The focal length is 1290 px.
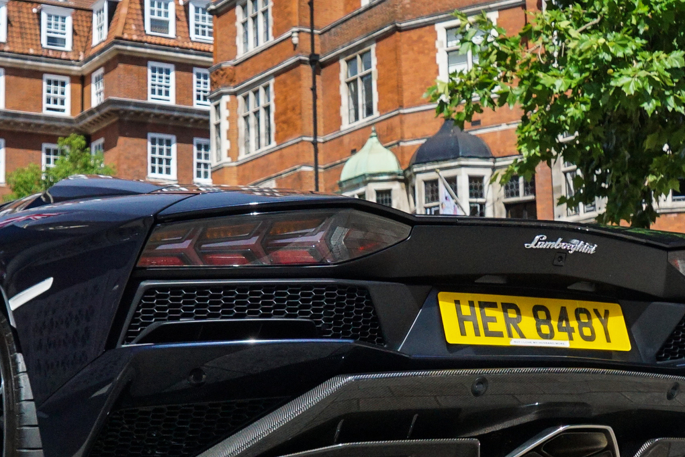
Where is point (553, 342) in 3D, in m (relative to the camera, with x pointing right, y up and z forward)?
(0.58, -0.32, 3.64)

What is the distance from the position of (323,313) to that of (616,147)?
986 centimetres

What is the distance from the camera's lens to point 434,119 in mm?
32318

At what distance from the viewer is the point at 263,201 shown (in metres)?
3.33

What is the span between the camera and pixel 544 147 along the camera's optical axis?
12346 millimetres

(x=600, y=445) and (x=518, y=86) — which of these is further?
(x=518, y=86)

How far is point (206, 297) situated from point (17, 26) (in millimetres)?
56859

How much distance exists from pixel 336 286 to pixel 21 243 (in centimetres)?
98

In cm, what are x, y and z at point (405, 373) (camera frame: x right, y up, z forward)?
(16, -37, 330)

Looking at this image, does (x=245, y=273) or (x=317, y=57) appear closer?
(x=245, y=273)

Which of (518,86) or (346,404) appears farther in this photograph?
(518,86)

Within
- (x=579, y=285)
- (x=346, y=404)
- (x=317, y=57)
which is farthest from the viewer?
(x=317, y=57)

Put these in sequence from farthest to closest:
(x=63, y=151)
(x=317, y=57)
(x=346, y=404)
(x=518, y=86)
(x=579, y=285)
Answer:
(x=63, y=151), (x=317, y=57), (x=518, y=86), (x=579, y=285), (x=346, y=404)

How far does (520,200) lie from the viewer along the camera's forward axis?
104ft

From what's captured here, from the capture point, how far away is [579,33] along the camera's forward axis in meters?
11.7

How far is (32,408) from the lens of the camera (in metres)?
3.43

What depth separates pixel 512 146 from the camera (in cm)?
3147

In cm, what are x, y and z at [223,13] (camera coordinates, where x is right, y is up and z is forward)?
(-385, 687, 4146)

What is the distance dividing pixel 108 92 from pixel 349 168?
2721 centimetres

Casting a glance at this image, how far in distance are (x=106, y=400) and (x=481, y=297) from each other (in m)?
1.07

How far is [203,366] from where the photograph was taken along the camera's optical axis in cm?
321

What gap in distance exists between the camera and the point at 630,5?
11.5 m

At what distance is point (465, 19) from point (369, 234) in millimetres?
9146
